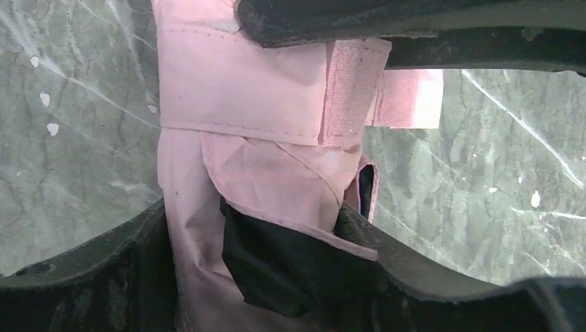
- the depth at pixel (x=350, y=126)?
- Approximately 10.9 centimetres.
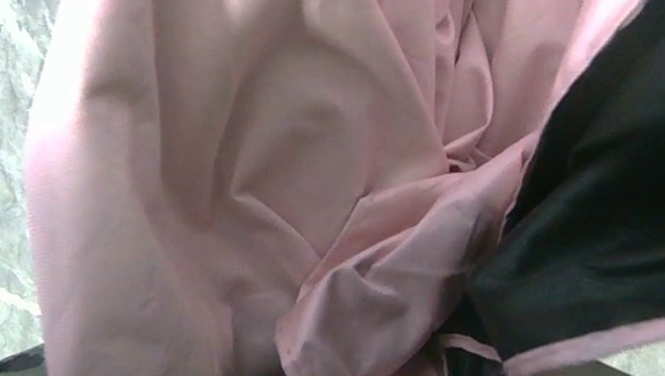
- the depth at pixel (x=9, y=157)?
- Approximately 20.1 centimetres.
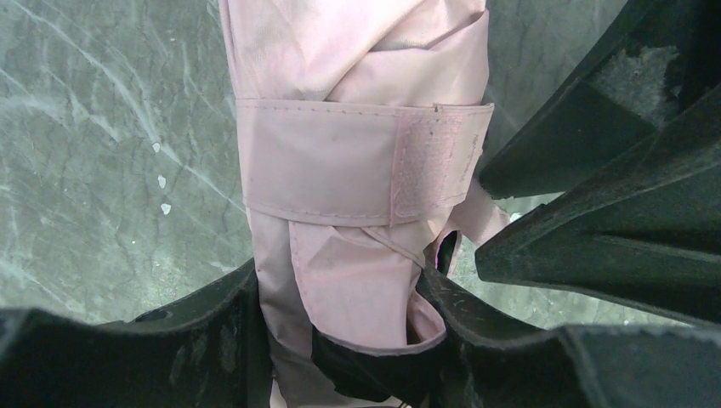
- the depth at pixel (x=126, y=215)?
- Approximately 14.5 centimetres.
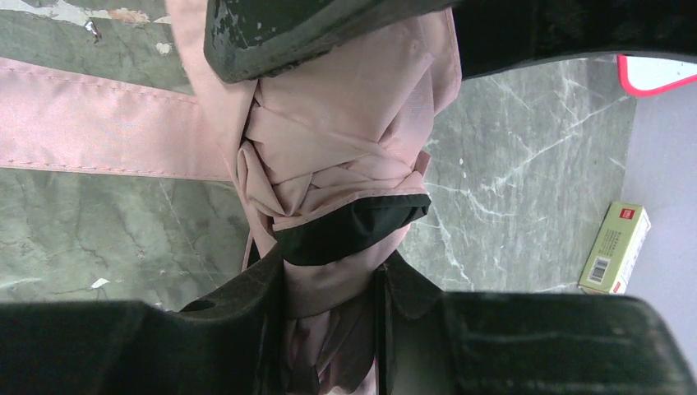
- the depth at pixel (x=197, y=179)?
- Approximately 13.3 centimetres.
